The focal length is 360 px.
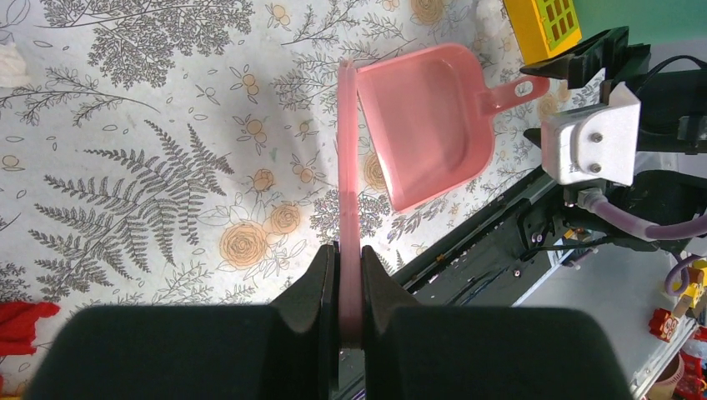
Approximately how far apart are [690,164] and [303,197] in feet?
2.382

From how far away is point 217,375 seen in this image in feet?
0.099

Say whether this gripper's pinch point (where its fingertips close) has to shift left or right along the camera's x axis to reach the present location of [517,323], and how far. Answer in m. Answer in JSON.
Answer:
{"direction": "right", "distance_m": 0.017}

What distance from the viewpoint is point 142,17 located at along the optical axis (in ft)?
0.807

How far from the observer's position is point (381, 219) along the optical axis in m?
0.366

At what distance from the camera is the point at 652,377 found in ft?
2.430

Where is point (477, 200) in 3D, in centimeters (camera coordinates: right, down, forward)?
(14.5, -0.4, 42.6)

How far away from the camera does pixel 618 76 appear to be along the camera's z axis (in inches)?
9.68

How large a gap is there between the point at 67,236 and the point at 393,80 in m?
0.294

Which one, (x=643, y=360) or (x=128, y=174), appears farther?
(x=643, y=360)

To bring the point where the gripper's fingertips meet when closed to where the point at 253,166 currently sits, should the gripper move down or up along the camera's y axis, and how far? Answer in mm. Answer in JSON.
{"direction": "up", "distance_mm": 50}

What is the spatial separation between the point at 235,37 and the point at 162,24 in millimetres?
50

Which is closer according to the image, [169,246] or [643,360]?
[169,246]

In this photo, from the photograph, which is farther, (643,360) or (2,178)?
(643,360)

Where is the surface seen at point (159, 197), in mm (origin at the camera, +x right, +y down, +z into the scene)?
(-147, -5, 268)

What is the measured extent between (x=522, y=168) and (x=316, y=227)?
286mm

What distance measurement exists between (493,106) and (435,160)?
0.260 feet

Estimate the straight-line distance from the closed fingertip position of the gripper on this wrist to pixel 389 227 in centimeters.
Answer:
22.6

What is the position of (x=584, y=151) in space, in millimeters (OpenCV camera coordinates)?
(136, -31, 212)

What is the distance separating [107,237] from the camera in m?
0.256

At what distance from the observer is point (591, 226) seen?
45.3 cm

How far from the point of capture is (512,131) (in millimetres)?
436

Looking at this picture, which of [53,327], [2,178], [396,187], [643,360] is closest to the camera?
[2,178]

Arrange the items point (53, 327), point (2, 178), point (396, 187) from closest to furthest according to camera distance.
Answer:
point (2, 178) → point (53, 327) → point (396, 187)

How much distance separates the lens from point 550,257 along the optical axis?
50.8cm

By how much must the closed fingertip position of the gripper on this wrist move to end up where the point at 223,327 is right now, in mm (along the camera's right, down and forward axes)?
(-10, -7, -116)

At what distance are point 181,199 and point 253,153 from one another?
66mm
